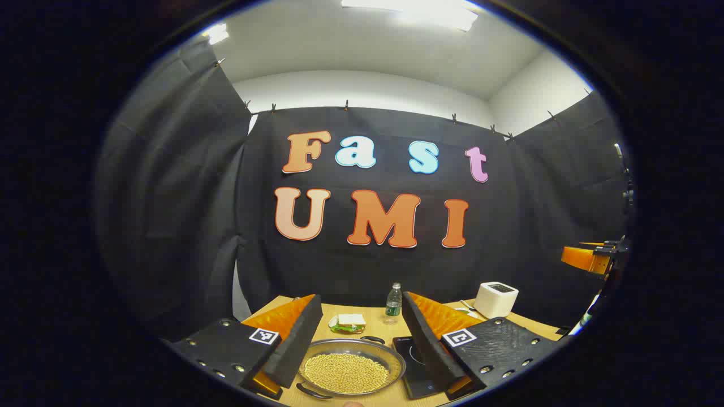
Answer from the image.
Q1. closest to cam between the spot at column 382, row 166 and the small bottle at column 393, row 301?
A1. the small bottle at column 393, row 301

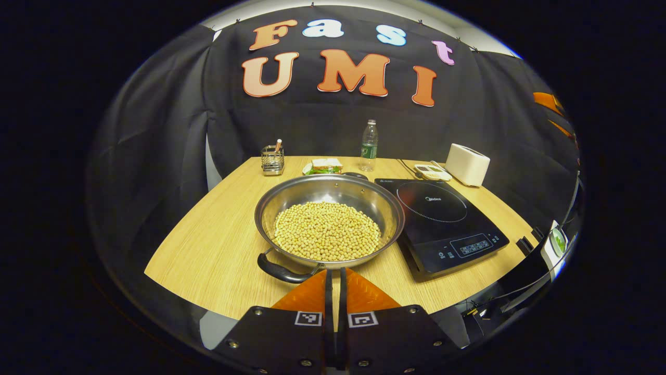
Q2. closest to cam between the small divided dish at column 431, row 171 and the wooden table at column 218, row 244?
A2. the wooden table

